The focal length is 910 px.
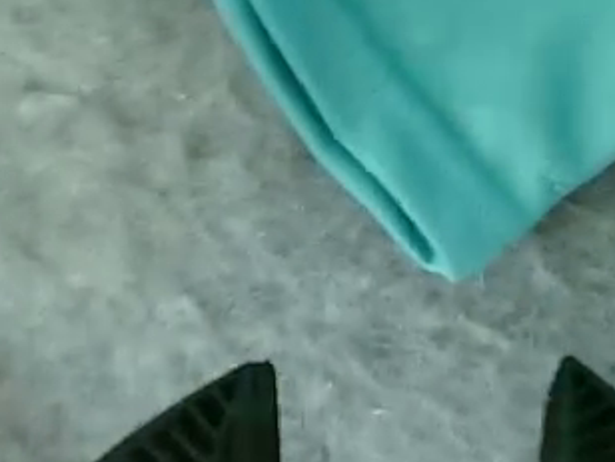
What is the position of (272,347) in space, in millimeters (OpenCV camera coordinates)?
(-7, 23, 182)

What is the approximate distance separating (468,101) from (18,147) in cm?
8.6

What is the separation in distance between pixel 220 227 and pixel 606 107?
2.95 inches

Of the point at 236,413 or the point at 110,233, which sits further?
the point at 110,233

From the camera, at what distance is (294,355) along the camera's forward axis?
18.2 cm

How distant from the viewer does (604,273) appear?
173mm

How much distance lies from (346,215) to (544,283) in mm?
40

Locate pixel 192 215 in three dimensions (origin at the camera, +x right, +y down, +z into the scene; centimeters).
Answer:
(-2.2, -0.3, 17.6)

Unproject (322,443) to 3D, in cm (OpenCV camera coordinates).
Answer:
(0.3, 4.3, 18.6)

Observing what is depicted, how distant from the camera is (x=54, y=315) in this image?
18.5 cm

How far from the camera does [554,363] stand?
178 millimetres

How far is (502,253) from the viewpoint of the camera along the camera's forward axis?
172mm

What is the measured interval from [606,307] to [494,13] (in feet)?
0.197

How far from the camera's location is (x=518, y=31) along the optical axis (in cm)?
16.2

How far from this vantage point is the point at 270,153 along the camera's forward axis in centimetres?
17.0

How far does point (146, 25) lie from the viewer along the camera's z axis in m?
0.166

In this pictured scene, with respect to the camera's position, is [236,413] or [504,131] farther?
[504,131]

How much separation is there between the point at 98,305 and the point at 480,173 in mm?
80

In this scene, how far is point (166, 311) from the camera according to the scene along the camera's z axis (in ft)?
0.598

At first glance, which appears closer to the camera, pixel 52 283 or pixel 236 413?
pixel 236 413
